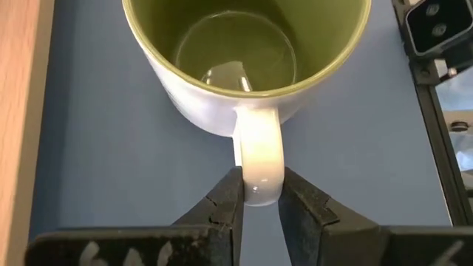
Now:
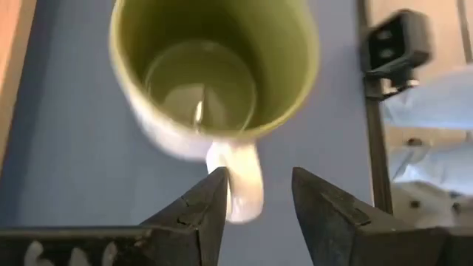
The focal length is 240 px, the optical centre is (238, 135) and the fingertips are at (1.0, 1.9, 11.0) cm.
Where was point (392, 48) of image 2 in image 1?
[444, 23]
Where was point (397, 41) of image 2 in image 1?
[450, 14]
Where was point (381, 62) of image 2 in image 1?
[433, 42]
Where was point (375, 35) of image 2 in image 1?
[423, 9]
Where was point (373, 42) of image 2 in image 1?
[422, 19]
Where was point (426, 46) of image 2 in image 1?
out of view
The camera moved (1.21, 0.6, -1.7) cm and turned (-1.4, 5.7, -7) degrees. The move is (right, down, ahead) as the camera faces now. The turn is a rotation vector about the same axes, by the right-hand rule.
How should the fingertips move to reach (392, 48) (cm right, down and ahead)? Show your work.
Match in image 1: (444, 23)
Lens distortion: small
Without the rotation = (444, 23) rotated by (1.4, -5.7, 7) degrees = (419, 48)
Shift in x = 419 - 392 = 27 px
Pixels from centre = 419 - 238 = 181 px
Depth = (focal length * move right - pixels from centre * move ahead) / shift = (240 * 1.21 - 181 * (-1.7)) / 27 = (290.4 - (-307.7)) / 27 = 598.1 / 27 = 22.2 cm
Right of the camera: about 14.5 cm
Down from the camera: about -8.1 cm
Offset = (right, down, depth) - fingertips = (14.5, -8.1, 22.2) - (1.0, 1.9, 11.0) = (13.5, -10.0, 11.2) cm
Is that point where the fingertips would close? no
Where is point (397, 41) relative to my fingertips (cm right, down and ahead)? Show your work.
Match in image 1: (450, 14)
Lens distortion: small
Without the rotation = (450, 14) rotated by (1.4, -5.7, 7) degrees = (425, 40)
Shift in x = 425 - 397 = 28 px
Pixels from centre = 425 - 238 = 187 px
Depth = (focal length * move right - pixels from centre * move ahead) / shift = (240 * 1.21 - 187 * (-1.7)) / 28 = (290.4 - (-317.9)) / 28 = 608.3 / 28 = 21.7 cm
Right of the camera: about 14.6 cm
Down from the camera: about -8.6 cm
Offset = (right, down, depth) - fingertips = (14.6, -8.6, 21.7) - (1.0, 1.9, 11.0) = (13.6, -10.5, 10.7) cm
Is that point where the fingertips would close? no
